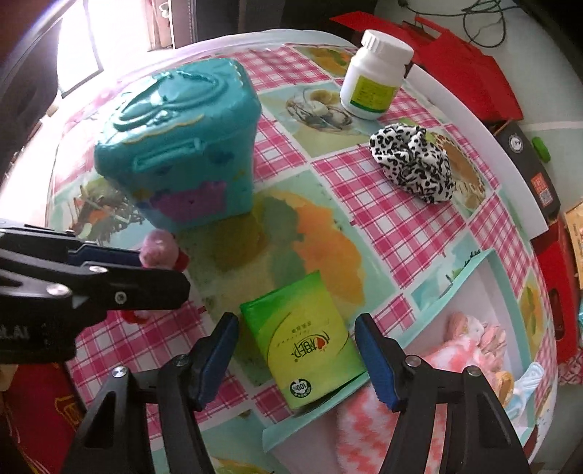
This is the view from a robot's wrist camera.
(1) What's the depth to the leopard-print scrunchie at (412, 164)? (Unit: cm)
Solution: 15.4 cm
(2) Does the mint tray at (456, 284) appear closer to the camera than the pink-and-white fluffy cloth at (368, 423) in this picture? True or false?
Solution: false
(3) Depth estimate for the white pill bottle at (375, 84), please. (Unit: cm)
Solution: 15.8 cm
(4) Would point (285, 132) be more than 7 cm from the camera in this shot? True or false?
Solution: true
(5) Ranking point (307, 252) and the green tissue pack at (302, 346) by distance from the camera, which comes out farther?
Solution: point (307, 252)
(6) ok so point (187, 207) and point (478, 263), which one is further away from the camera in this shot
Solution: point (478, 263)
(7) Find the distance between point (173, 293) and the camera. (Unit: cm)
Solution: 8.8 cm
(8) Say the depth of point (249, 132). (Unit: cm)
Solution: 8.0 cm
